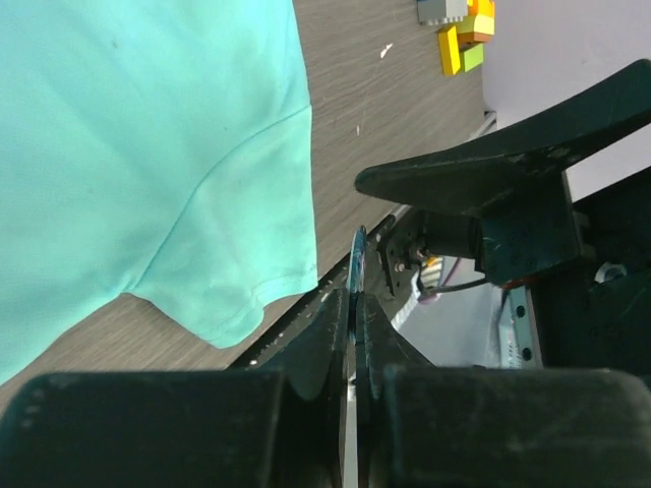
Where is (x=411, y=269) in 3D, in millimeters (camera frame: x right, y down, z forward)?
(96, 29, 486)

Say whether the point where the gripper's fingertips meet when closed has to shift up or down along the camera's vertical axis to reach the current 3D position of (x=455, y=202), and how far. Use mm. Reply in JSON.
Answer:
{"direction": "up", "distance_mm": 38}

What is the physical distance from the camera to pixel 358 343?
0.10 m

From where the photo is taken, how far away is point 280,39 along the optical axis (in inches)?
11.20

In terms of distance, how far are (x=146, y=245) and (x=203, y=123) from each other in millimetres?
77

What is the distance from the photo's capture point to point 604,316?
157mm

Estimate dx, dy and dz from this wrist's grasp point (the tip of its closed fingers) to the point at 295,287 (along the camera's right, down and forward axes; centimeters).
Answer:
(-3.0, 1.4, 18.4)

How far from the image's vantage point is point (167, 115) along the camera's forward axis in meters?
0.23

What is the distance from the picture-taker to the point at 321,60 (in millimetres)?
338

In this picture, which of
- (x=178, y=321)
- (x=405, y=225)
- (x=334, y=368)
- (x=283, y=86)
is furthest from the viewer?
(x=405, y=225)

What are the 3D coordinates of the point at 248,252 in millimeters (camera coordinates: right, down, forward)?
(-50, 6, 295)

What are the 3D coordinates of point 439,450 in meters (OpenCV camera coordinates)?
(0.008, 0.014, 0.030)

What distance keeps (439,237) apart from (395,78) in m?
0.17

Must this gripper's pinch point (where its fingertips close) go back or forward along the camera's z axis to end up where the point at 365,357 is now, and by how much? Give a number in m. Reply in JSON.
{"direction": "back", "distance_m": 0.063}

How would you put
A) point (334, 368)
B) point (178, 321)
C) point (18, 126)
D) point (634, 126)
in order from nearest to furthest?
point (334, 368), point (634, 126), point (18, 126), point (178, 321)

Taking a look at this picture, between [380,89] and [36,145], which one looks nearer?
[36,145]

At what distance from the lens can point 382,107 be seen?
0.42 meters

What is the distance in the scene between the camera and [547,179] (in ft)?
0.62

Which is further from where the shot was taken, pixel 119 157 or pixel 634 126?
pixel 119 157

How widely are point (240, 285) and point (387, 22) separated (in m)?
0.29

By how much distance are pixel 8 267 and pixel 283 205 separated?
16.6cm

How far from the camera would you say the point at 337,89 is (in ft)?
1.18

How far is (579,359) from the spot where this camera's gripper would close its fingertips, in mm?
104

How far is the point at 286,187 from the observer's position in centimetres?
31.4

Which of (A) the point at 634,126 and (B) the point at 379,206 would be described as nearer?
(A) the point at 634,126

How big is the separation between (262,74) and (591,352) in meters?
0.24

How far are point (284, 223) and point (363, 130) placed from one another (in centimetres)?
13.5
